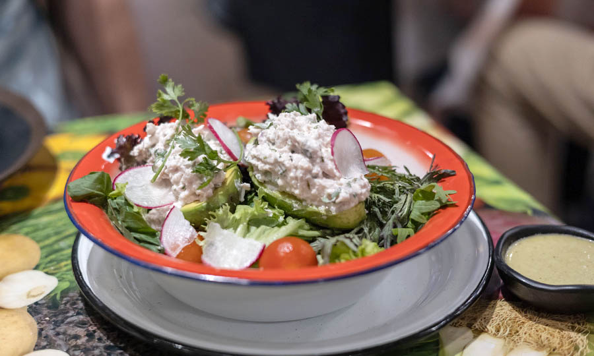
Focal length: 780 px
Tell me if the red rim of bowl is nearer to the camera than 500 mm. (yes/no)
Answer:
Yes
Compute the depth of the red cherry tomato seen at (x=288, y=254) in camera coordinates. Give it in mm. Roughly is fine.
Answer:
388 mm
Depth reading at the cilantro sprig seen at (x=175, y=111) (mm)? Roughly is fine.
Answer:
467 mm
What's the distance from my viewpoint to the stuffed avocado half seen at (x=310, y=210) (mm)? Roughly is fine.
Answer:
415 mm
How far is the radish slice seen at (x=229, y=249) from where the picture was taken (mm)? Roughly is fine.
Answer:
395 mm
